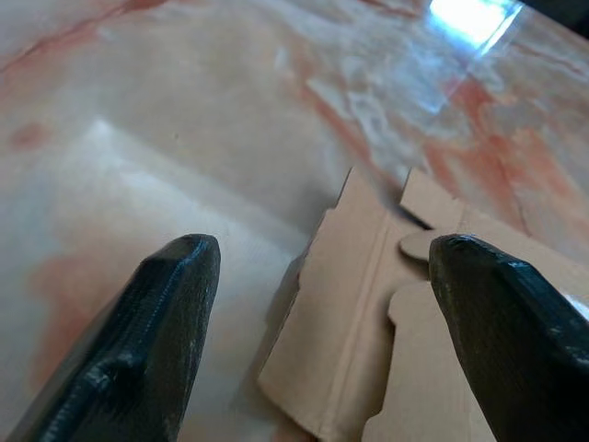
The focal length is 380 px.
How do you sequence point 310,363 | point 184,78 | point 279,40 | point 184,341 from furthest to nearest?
point 279,40, point 184,78, point 310,363, point 184,341

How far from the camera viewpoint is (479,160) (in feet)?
0.771

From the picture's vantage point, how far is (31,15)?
0.587ft

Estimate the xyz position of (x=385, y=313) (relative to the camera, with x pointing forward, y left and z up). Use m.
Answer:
(0.141, -0.032, -0.036)

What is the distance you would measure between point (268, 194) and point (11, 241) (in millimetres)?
90

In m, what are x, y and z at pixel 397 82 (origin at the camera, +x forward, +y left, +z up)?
(0.260, -0.068, 0.094)

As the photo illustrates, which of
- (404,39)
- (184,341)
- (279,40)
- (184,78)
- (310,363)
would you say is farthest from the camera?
(404,39)

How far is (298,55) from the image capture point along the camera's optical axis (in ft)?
0.773

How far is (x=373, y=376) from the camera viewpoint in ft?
0.411

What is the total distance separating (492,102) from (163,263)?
0.303 meters

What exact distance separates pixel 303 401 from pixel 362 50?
9.54 inches

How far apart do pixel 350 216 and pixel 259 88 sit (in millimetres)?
90

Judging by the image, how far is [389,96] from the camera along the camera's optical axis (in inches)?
9.62

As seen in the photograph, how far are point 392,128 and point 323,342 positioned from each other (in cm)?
14.3

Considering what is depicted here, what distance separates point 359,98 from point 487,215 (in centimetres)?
10.0

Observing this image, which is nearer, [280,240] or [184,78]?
[280,240]

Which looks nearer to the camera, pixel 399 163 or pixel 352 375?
pixel 352 375

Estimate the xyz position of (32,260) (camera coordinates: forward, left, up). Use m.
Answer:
(0.113, 0.081, -0.013)

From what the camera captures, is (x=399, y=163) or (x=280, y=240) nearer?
(x=280, y=240)

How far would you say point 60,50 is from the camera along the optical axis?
171 mm

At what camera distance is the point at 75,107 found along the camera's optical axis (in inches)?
6.05

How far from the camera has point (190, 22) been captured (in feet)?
0.721

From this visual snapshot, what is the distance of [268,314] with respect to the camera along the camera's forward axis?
0.127 meters
